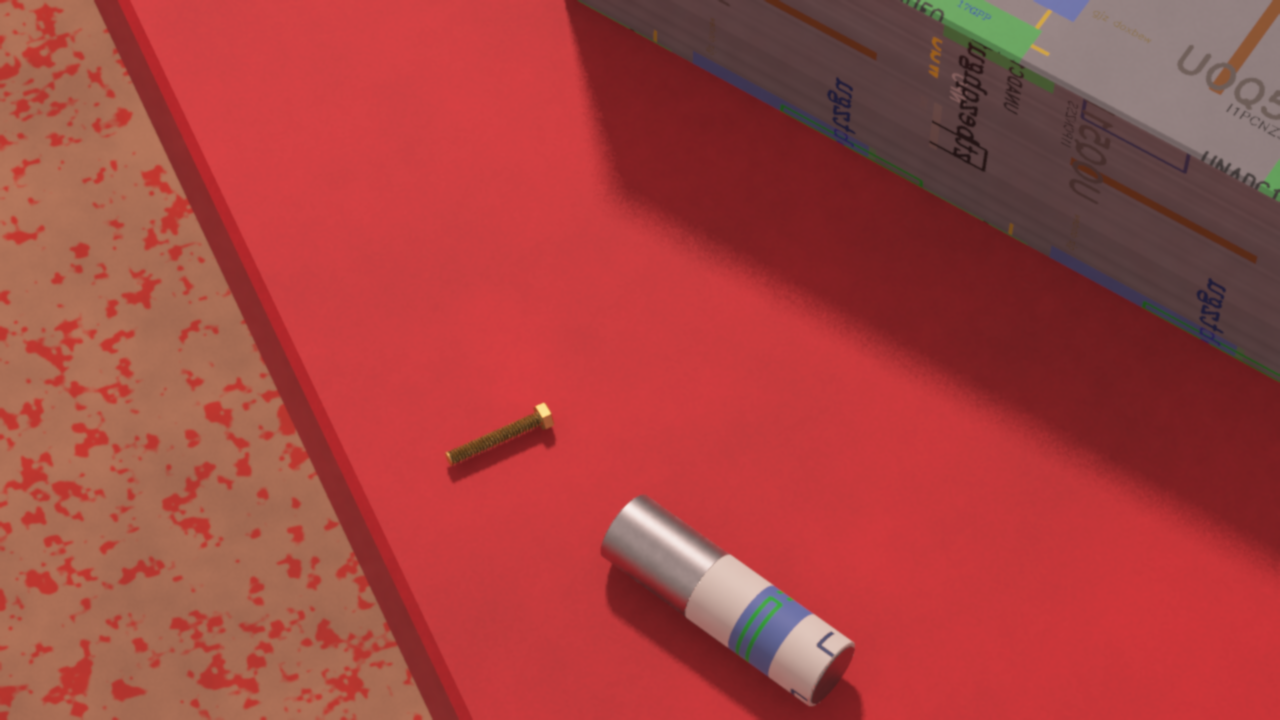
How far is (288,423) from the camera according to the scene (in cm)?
190.9

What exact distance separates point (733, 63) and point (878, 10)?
2.04 inches

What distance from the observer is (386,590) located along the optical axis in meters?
0.828

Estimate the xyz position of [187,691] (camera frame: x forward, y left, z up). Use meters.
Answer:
(1.839, 0.192, -0.141)

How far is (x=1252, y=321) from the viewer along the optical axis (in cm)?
82.9

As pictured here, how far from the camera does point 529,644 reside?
80.7 cm

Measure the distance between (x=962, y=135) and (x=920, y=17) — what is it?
3.2 cm

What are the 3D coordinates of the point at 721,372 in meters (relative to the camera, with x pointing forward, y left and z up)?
(0.840, -0.016, -0.002)

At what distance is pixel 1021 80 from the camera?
0.814m

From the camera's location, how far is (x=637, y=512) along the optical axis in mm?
806

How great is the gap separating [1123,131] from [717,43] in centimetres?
9.8

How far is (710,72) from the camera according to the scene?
87.6cm

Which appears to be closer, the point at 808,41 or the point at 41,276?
the point at 808,41

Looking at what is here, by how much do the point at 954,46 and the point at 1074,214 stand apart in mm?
44

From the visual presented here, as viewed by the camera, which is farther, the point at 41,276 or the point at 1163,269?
the point at 41,276

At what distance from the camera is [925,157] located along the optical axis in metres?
0.853

